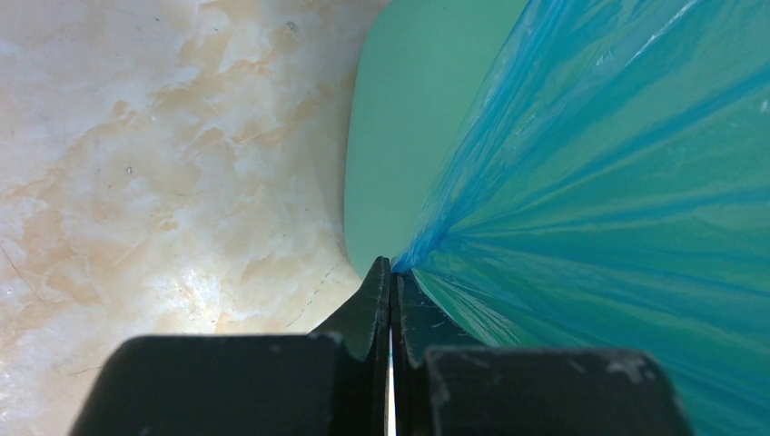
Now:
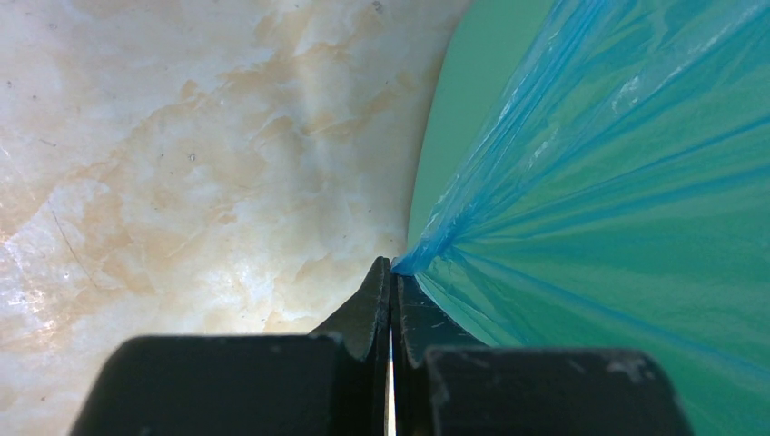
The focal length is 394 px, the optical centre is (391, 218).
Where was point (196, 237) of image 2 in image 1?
[139, 245]
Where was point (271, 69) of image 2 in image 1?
[198, 86]
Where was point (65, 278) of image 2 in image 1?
[9, 294]
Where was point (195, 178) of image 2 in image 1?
[134, 190]
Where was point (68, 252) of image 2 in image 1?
[10, 269]
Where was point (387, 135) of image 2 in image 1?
[314, 139]
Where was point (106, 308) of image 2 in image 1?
[53, 321]
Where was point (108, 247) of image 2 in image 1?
[51, 261]
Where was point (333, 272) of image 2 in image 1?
[278, 270]
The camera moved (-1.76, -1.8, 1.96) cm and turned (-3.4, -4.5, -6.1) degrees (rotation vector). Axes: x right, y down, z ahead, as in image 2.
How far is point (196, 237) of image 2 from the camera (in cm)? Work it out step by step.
Same point in image 1: (139, 245)
Lens distortion: small
Corrected for the turn = (139, 245) rotated by (3.4, 4.5, 6.1) degrees = (180, 197)
Parallax in y = 197 - 237 = -40 px
Pixels from centre = 197 - 218 = -21 px
Depth = (focal length * move down - pixels from centre * move ahead) / parallax = (394 * (-1.8) - (-21) * 1.96) / (-40) = (-709.2 - (-41.16)) / (-40) = -668.04 / (-40) = 16.7 cm
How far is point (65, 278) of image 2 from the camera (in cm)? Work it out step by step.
Same point in image 1: (9, 294)
Lens distortion: small
Corrected for the turn = (9, 294) rotated by (3.4, 4.5, 6.1) degrees = (63, 229)
Parallax in y = 229 - 278 = -49 px
Pixels from centre = 229 - 218 = 11 px
Depth = (focal length * move down - pixels from centre * move ahead) / parallax = (394 * (-1.8) - 11 * 1.96) / (-49) = (-709.2 - 21.56) / (-49) = -730.76 / (-49) = 14.9 cm
